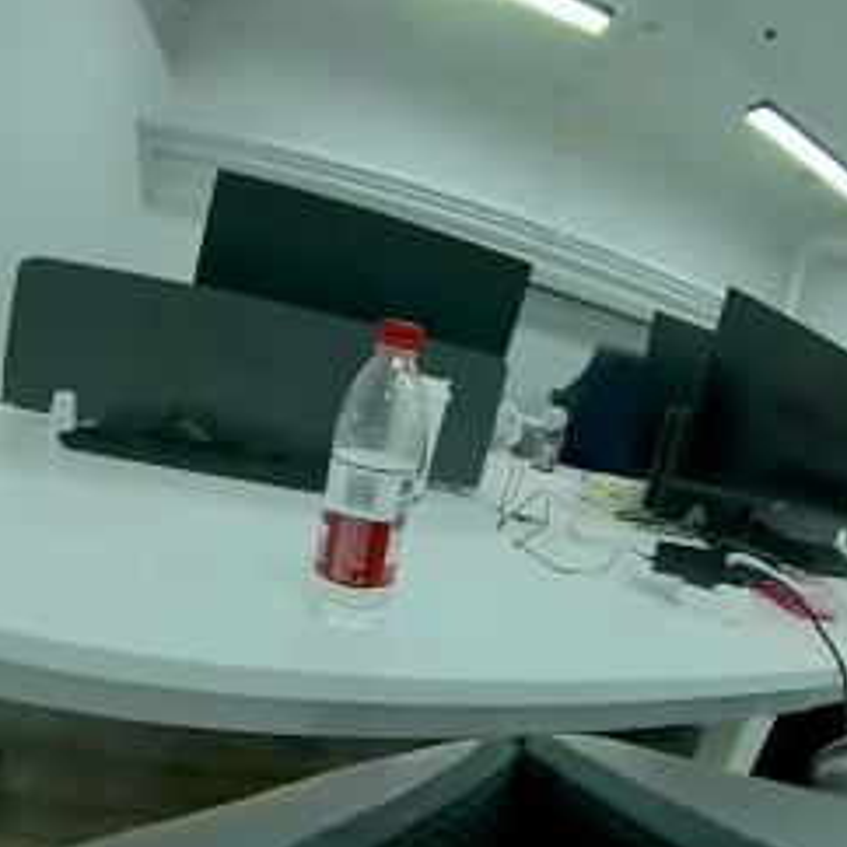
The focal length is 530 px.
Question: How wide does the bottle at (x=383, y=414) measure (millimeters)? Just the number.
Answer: 59

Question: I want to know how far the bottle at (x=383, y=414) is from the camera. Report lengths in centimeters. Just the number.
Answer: 35.8

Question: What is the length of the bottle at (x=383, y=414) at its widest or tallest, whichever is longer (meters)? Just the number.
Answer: 0.224

